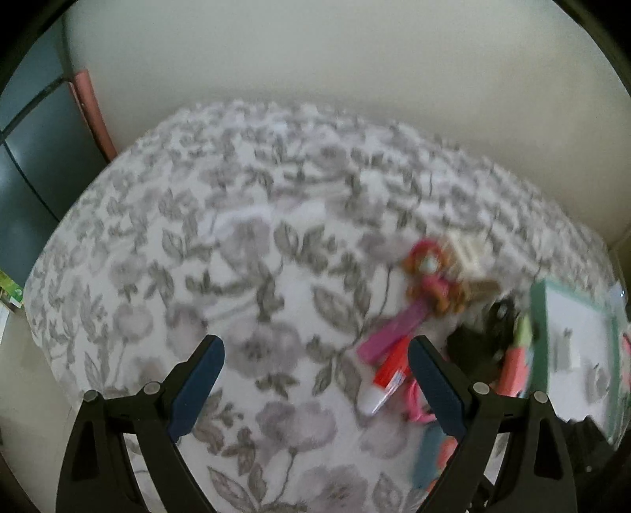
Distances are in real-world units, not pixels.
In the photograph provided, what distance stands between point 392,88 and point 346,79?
0.10 m

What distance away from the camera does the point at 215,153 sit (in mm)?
359

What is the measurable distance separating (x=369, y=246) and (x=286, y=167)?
17.6 cm

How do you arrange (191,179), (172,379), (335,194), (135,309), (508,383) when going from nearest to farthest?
(172,379)
(508,383)
(135,309)
(335,194)
(191,179)

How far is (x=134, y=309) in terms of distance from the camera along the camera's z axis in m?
0.22

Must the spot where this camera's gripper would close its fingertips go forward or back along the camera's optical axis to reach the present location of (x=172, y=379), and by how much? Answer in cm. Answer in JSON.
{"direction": "back", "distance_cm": 5.9}

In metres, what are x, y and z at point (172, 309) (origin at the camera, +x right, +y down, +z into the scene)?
(-0.149, 0.040, 0.222)

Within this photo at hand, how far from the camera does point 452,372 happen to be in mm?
76

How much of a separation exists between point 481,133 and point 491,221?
0.25 meters

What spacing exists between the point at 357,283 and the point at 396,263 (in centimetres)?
5.1

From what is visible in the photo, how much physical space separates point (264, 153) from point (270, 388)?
33.4 cm

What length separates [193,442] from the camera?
0.519 ft

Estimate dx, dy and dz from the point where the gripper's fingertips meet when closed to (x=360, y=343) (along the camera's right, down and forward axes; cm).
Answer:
(4.1, 2.9, 7.8)

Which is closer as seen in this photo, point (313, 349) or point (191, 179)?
point (313, 349)

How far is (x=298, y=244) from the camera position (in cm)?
25.9

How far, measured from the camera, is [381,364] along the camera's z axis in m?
0.20

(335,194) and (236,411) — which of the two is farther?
(335,194)

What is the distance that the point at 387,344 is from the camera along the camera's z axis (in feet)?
0.66

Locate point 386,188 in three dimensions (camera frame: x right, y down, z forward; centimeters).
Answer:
(9.8, -11.2, 30.5)

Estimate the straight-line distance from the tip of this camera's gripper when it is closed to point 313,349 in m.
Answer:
0.08

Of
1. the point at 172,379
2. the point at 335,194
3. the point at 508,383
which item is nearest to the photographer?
the point at 172,379

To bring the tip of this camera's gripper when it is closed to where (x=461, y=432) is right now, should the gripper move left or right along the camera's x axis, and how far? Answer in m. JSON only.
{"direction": "right", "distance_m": 0.048}

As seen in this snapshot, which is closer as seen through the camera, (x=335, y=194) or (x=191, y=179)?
(x=335, y=194)

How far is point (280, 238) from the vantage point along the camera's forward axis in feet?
0.86

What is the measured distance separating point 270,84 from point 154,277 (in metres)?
0.51

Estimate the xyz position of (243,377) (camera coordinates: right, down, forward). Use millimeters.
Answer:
(-62, 93, 192)

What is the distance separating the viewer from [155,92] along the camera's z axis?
1.731 feet
